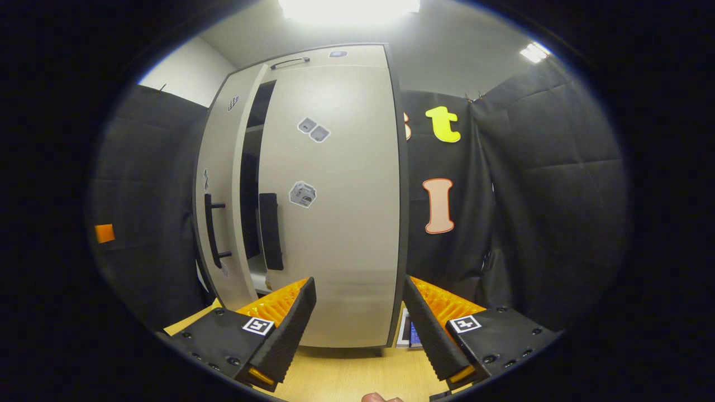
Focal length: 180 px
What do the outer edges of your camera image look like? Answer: Dark, with a rounded vignette
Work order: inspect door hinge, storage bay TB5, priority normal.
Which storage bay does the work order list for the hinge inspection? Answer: TB5
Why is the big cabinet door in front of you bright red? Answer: The big cabinet door isn't red; it is a pale off-white.
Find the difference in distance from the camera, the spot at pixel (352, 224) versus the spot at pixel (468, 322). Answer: about 22.9cm
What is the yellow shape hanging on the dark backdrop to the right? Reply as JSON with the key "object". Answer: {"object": "letter t"}
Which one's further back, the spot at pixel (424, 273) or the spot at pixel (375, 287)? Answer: the spot at pixel (424, 273)
